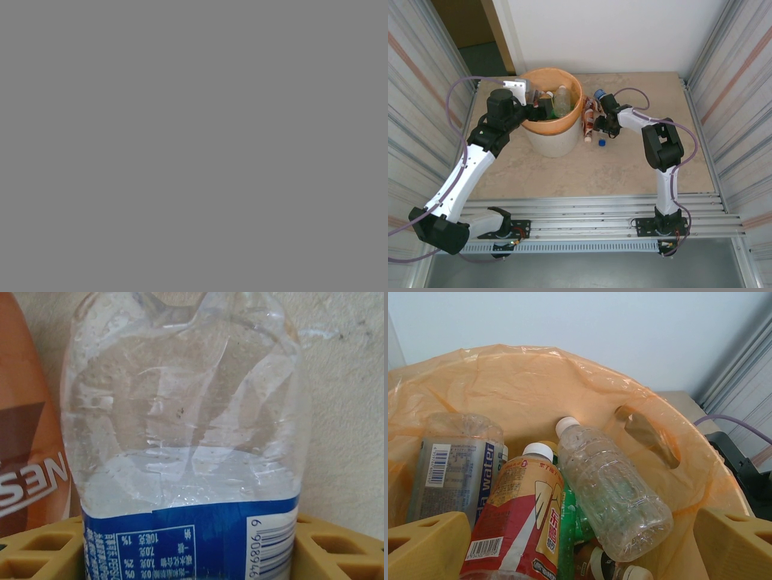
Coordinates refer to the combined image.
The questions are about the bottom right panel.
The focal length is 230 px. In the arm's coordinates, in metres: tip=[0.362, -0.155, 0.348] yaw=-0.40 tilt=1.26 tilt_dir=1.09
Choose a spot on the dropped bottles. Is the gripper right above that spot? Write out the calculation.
Dropped bottles: pixel (613, 496)
Spot straight below the gripper: (550, 570)
Error right in the picture ≈ 0.043 m
Error up in the picture ≈ 0.054 m
Picture right, in the arm's axes = (cos(yaw), sin(yaw)) = (cos(-0.40), sin(-0.40)) = (0.921, -0.389)
Picture up, in the arm's axes = (-sin(yaw), cos(yaw)) = (0.389, 0.921)
Move = error right × picture right + error up × picture up = 0.043 × (0.921, -0.389) + 0.054 × (0.389, 0.921) = (0.061, 0.033) m
New position = tip + move = (0.362, -0.155) + (0.061, 0.033) = (0.423, -0.122) m
Distance to move = √(0.061² + 0.033²) = 0.069 m
Lined up (within 0.02 m)? 0.069 ≥ 0.02, so no
